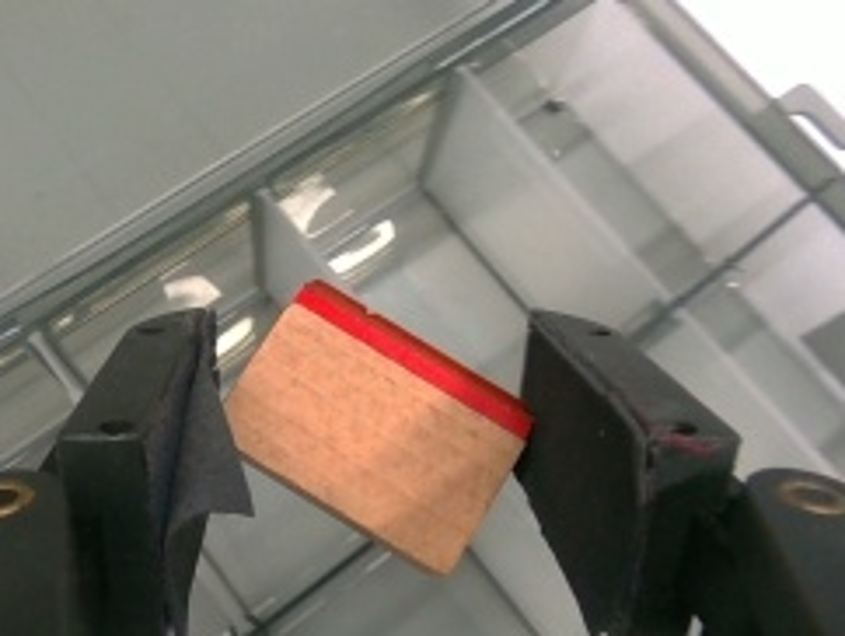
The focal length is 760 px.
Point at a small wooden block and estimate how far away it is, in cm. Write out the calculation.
Location: (375, 449)
Opposite edges: (257, 354), (493, 497)
Apparent span = √((493 - 257)² + (497 - 354)²) = 276 px
Actual span ≈ 3.2 cm
Distance from the camera = focal length × actual span / apparent span = 760 × 3.2 / 276 = 8.8 cm
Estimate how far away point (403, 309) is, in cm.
17.9
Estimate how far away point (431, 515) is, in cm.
8.8
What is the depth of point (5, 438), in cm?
16.4
